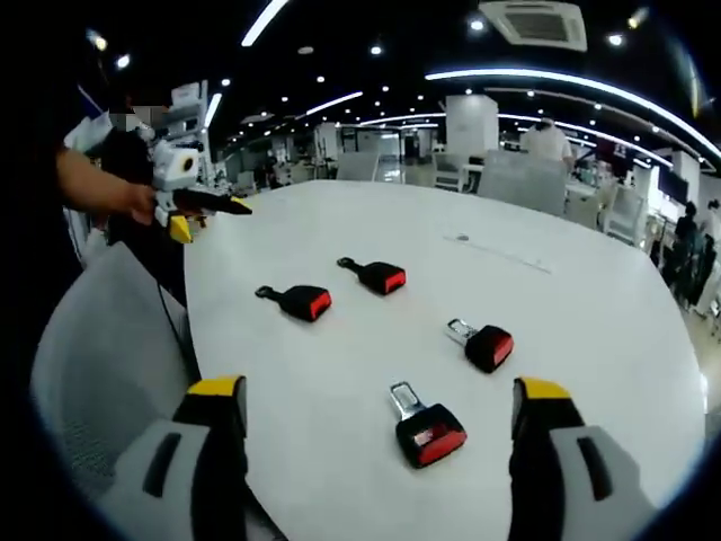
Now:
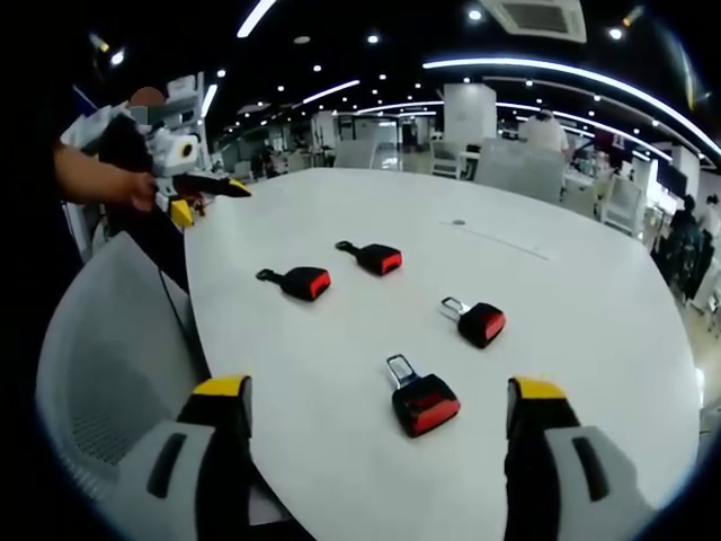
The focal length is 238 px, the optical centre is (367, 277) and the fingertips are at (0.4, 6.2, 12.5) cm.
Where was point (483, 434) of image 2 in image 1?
[490, 464]
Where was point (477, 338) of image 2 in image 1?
[484, 363]
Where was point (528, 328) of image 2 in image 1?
[534, 344]
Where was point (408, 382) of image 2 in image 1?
[413, 412]
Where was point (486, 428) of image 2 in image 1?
[492, 458]
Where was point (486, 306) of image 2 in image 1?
[494, 328]
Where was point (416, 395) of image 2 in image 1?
[421, 426]
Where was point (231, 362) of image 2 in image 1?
[227, 370]
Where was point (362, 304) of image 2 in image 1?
[364, 326]
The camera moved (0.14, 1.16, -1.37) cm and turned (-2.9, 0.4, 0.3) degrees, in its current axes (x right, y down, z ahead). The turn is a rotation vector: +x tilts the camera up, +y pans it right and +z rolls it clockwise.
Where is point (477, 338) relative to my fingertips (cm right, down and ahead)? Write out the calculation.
Same point in image 1: (484, 363)
Lens distortion: too large to triangulate
Depth ≈ 24.7 cm
Right of the camera ≈ 12.6 cm
Down from the camera ≈ 7.1 cm
Offset = (right, down, depth) - fingertips = (12.6, 7.1, 24.7) - (0.4, 6.2, 12.5) = (12.2, 0.9, 12.2) cm
Is that point where the fingertips would close? no
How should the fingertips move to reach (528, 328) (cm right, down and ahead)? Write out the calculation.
Same point in image 1: (534, 344)
Lens distortion: too large to triangulate
Depth ≈ 26.0 cm
Right of the camera ≈ 21.5 cm
Down from the camera ≈ 6.9 cm
Offset = (right, down, depth) - fingertips = (21.5, 6.9, 26.0) - (0.4, 6.2, 12.5) = (21.1, 0.7, 13.5) cm
Is that point where the fingertips would close? no
